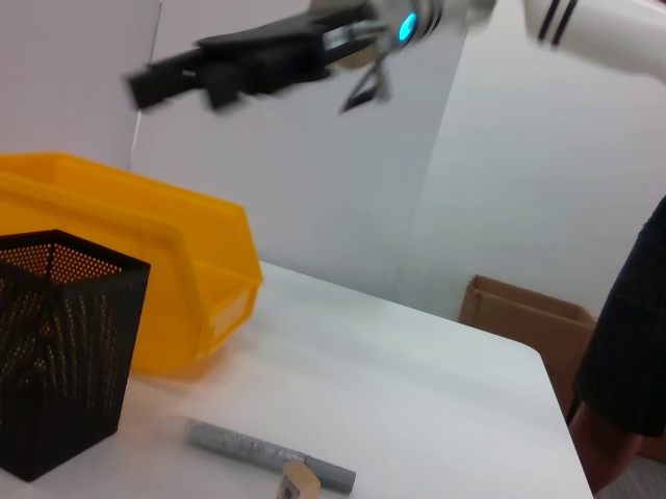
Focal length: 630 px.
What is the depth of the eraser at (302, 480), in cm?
35.0
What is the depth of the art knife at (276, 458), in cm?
38.7
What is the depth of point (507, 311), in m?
2.473
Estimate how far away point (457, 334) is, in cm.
76.7
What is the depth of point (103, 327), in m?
0.340
